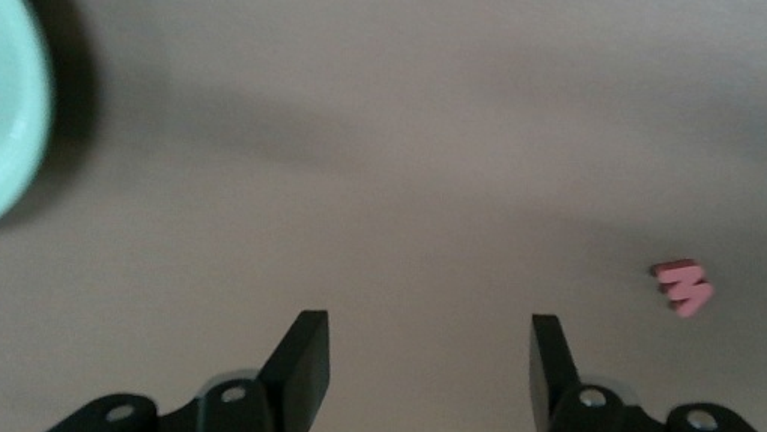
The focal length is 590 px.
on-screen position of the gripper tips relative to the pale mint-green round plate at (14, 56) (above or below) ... below
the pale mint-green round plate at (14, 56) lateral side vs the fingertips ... left
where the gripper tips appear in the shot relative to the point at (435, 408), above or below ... above
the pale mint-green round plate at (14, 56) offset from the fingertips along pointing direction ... 14.0cm
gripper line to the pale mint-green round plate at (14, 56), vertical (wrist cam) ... up: 9.3cm
